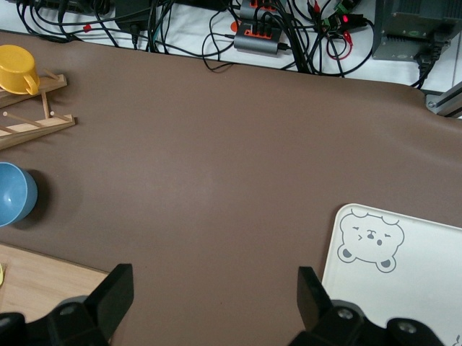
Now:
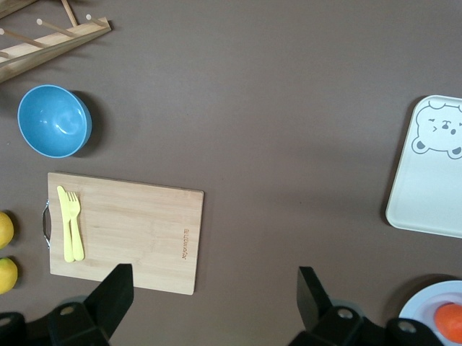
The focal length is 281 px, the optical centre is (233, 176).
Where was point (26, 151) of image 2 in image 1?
out of view
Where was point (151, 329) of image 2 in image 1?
out of view
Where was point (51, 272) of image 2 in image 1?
out of view
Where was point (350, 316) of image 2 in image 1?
on the gripper
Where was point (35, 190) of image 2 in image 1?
out of view
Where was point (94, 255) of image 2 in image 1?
out of view
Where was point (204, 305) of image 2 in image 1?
out of view
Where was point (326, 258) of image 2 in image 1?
out of view
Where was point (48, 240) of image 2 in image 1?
out of view
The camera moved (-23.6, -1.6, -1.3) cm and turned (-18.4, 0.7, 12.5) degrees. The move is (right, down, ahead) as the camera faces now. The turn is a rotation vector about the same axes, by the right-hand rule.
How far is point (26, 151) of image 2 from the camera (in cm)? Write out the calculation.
In image 1: out of view, so can't triangulate
Depth by eye ≈ 58.8 cm
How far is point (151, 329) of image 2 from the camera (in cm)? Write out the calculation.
In image 1: out of view, so can't triangulate
Depth by eye ≈ 66.0 cm
